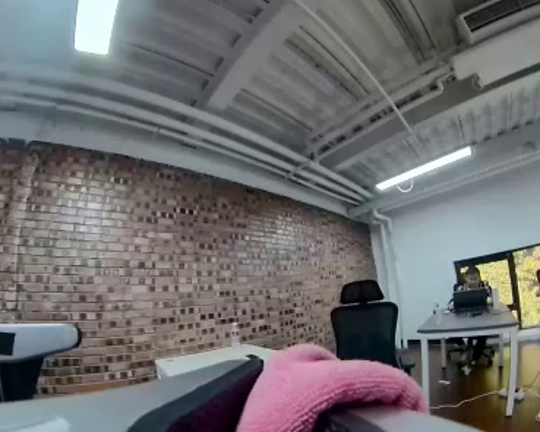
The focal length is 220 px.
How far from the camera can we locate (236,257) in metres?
1.99

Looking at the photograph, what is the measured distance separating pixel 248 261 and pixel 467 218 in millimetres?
3326

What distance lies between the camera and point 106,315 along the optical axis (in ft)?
3.85

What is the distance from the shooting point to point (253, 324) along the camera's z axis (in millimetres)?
1861

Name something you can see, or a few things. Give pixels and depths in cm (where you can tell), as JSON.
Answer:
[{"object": "office chair", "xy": [368, 321], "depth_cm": 142.3}, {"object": "cloth", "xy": [302, 412]}]

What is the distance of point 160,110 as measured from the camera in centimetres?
176.2

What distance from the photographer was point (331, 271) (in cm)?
286.4

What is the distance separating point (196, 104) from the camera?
191.4 centimetres

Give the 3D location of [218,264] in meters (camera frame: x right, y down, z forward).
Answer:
(-0.448, 0.413, 1.854)

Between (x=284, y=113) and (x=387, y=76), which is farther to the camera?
(x=284, y=113)

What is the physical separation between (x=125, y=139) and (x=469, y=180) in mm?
4055

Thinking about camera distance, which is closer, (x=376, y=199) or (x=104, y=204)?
(x=104, y=204)

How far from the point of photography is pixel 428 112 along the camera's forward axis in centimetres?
185.3

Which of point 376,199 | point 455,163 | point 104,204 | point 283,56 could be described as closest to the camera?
point 104,204

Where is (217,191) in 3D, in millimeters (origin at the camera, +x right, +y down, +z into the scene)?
(-504, -246, 2112)

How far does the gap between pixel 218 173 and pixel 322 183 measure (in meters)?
1.32

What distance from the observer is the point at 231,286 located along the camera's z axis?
1858mm

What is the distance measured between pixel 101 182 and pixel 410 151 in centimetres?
360.2
